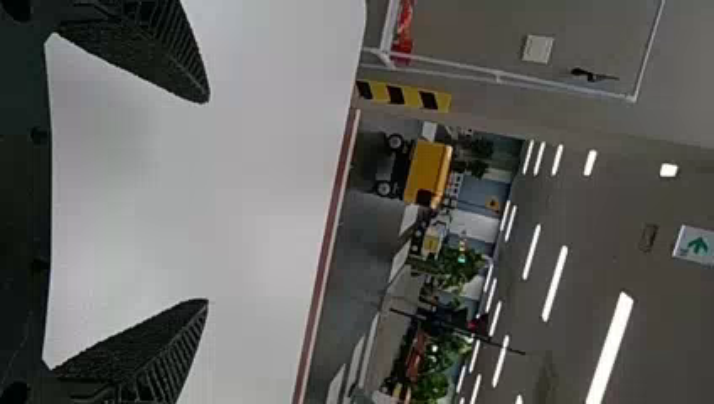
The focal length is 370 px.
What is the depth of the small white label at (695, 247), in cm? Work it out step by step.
True size ≈ 22.7 cm
Edge pixels: (692, 262), (700, 229)
Size in the image = √((700 − 692)² + (262 − 229)²) = 34 px
Distance = focal length × true size ÷ size in the image = 370 × 22.7 ÷ 34 = 247.0 cm
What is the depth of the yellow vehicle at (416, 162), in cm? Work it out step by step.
True size ≈ 71.3 cm
Edge pixels: (406, 202), (422, 140)
Size in the image = √((422 − 406)² + (202 − 140)²) = 64 px
Distance = focal length × true size ÷ size in the image = 370 × 71.3 ÷ 64 = 412.2 cm
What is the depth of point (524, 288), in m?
8.129
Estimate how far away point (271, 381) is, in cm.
51.8
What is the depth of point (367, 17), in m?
2.067
